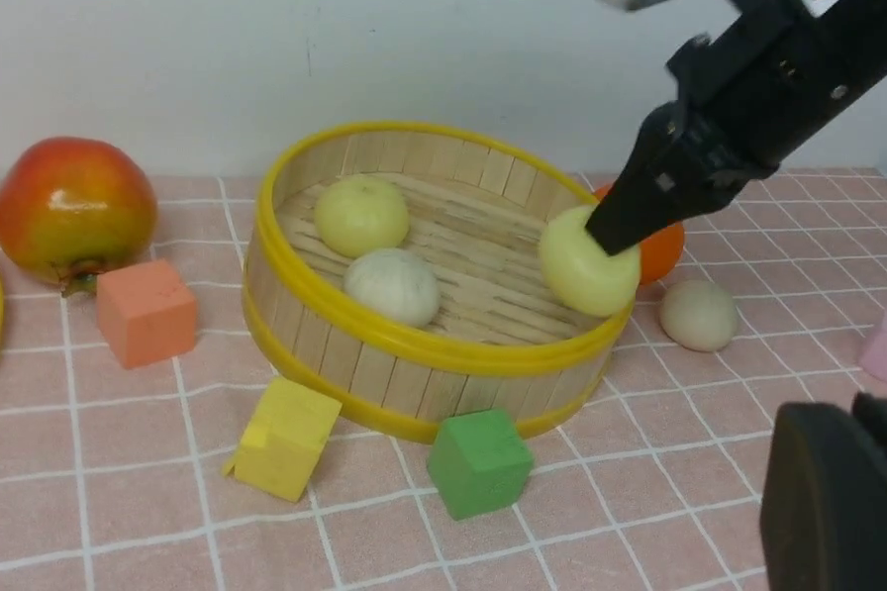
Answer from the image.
What's the z-distance of the yellow block at <275, 458> from the camera?
A. 132.9 centimeters
B. 72.5 centimeters
C. 243.7 centimeters
D. 39.6 centimeters
-> D. 39.6 centimeters
From this photo, how wide is the yellow block at <275, 458>?
A. 1.6 centimeters
B. 3.5 centimeters
-> B. 3.5 centimeters
closer to camera: the orange at <662, 250> or the steamer basket at <508, 351>?
A. the orange
B. the steamer basket
-> B. the steamer basket
